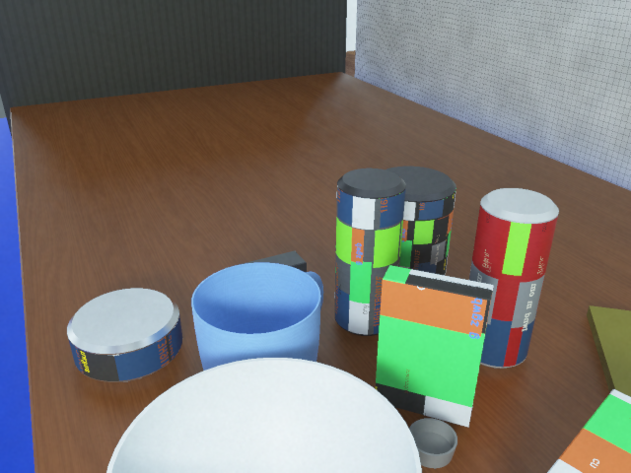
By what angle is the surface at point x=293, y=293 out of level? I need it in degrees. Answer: 88
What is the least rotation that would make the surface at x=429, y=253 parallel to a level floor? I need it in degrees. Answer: 90
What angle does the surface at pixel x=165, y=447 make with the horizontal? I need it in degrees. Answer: 67
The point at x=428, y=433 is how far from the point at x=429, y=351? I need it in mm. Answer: 58
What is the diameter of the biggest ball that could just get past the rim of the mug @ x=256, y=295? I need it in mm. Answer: 88
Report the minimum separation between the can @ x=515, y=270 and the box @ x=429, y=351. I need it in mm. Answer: 48
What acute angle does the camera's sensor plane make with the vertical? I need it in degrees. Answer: 28
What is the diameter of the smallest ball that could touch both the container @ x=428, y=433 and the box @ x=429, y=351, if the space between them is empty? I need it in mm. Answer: 13
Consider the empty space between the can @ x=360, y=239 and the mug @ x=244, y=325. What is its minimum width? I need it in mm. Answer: 15
